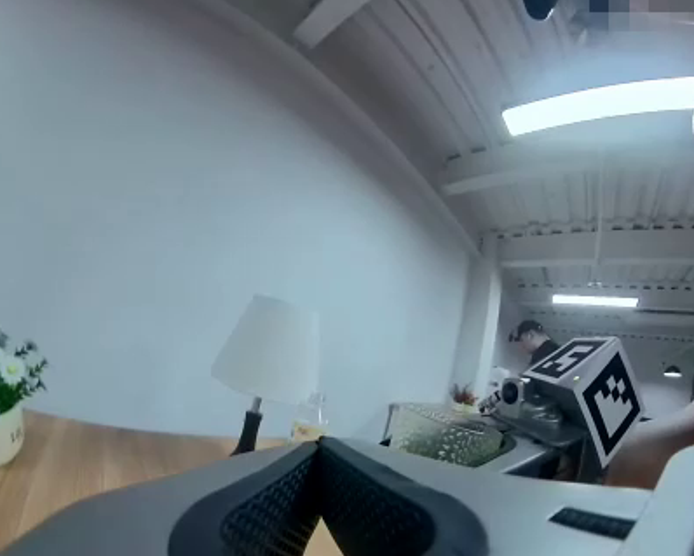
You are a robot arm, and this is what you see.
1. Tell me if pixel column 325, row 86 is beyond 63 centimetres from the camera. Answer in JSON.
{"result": true}
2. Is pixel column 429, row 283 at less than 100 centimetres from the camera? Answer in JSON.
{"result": false}
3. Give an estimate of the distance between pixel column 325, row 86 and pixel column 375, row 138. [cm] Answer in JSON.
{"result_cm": 49}
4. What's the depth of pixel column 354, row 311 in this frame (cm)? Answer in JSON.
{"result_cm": 161}
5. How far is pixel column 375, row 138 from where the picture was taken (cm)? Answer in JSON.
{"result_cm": 171}
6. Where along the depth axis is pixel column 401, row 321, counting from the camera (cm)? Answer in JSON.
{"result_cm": 194}
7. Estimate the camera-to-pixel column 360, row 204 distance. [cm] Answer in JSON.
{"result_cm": 166}
